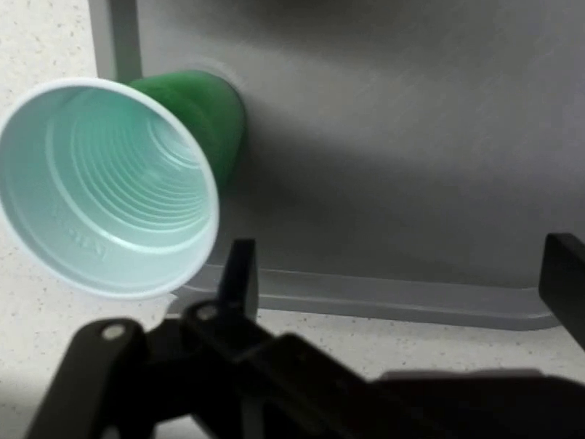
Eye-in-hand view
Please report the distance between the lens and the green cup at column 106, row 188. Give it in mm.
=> Roughly 244 mm.
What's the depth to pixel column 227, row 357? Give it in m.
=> Roughly 0.101 m.
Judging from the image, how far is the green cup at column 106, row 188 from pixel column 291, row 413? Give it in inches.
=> Roughly 7.3 in.
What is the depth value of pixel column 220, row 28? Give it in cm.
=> Roughly 28.4 cm.
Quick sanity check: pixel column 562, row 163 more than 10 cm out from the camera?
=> Yes.
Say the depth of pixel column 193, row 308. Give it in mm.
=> Roughly 119 mm.
